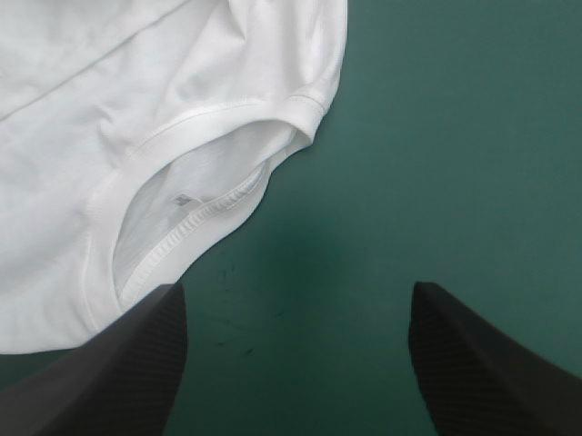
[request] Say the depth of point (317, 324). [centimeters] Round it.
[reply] I'd say 31 centimeters.
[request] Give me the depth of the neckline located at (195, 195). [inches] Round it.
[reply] It's about 12 inches away.
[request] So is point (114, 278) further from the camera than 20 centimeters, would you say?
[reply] yes
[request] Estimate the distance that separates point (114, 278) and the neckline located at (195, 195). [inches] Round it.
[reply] I'd say 3 inches.
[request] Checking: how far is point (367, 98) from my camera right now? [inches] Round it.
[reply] Around 12 inches.
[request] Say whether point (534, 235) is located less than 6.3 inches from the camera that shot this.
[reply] no
